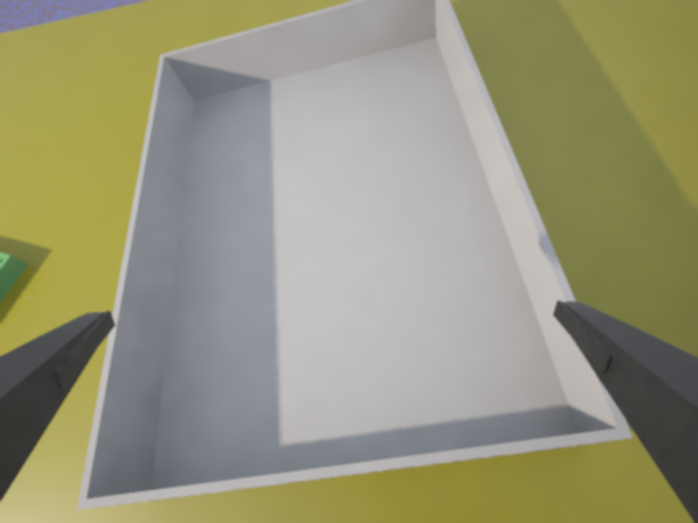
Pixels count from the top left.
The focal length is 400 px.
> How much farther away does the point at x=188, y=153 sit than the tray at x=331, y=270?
6.0 centimeters.
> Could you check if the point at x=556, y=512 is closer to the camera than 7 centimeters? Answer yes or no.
No.
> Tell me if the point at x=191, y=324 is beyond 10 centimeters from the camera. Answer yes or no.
Yes.
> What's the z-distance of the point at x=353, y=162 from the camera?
22.4 centimeters.
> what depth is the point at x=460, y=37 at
20.3 centimeters.
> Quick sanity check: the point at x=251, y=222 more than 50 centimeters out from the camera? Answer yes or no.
No.
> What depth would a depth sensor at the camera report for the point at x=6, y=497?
18.0 centimeters.
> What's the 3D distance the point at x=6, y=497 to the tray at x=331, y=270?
18.0 centimeters.
